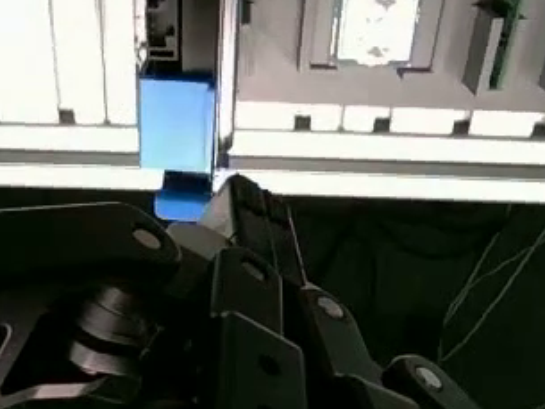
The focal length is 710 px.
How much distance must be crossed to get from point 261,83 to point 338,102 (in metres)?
0.039

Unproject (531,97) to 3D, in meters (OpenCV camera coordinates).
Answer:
(0.122, -0.050, 0.358)

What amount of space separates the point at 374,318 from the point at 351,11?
1.191 m

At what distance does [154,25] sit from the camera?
0.611 feet

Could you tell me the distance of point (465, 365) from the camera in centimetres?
153.5

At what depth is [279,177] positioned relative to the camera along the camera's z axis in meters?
0.379

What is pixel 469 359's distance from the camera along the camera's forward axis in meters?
1.528

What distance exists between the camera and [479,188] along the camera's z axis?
388 millimetres

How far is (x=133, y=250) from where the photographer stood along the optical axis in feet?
0.356

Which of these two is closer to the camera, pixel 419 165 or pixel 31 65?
pixel 31 65

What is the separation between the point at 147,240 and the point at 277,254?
36mm

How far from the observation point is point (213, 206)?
16.4 centimetres

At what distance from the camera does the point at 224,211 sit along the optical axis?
0.157m

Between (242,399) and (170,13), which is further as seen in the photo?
(170,13)

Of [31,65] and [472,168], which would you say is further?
[472,168]

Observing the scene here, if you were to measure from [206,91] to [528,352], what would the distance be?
4.898 feet

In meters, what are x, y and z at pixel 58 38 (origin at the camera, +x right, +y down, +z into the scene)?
(-0.103, -0.080, 0.339)
